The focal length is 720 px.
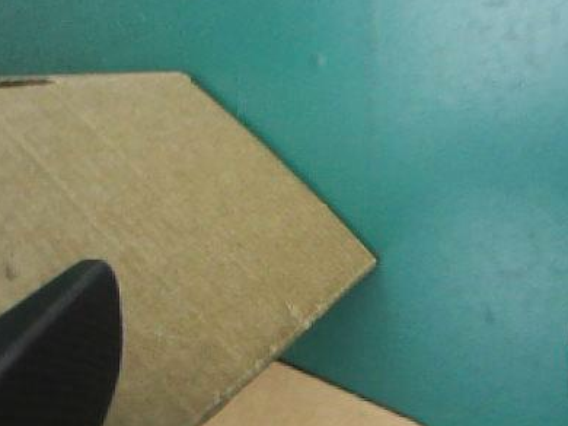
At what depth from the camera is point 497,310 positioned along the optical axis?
9.36 inches

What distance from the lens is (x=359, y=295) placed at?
25.9cm

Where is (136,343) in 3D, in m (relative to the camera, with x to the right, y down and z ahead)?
(-0.030, 0.026, 0.154)

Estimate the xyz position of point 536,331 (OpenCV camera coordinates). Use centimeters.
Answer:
(8.1, 3.8, 23.3)

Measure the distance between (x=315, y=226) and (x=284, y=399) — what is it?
0.249 ft

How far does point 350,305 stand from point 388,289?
0.02 metres

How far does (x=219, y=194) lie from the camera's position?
21.8 cm

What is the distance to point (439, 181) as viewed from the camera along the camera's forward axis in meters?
0.24

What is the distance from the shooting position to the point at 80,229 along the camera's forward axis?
0.558ft

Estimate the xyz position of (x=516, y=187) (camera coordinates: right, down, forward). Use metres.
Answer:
(0.074, -0.008, 0.227)

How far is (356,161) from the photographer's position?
0.25 meters

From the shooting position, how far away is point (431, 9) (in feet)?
0.75

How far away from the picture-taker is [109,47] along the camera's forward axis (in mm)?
287

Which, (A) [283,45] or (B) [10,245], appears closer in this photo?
(B) [10,245]

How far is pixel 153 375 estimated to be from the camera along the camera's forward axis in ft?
0.49

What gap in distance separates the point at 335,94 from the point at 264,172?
0.04 m

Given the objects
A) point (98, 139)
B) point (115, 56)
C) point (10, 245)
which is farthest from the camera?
point (115, 56)

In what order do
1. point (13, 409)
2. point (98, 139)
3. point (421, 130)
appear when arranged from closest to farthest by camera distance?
point (13, 409)
point (98, 139)
point (421, 130)

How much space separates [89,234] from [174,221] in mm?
28

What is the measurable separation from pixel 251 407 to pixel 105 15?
0.16m

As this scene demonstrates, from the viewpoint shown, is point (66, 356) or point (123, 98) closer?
point (66, 356)

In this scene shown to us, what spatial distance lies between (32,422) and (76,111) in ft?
0.41
